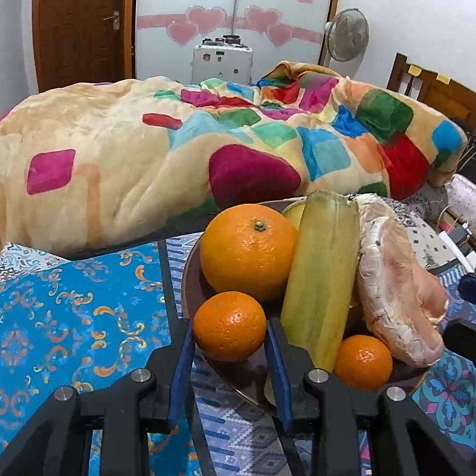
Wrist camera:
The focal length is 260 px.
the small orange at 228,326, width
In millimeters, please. 32 millimeters
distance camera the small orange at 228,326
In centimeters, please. 10.4 centimeters
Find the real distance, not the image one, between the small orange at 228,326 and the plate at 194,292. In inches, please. 2.6 inches
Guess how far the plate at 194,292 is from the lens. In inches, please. 6.6 inches
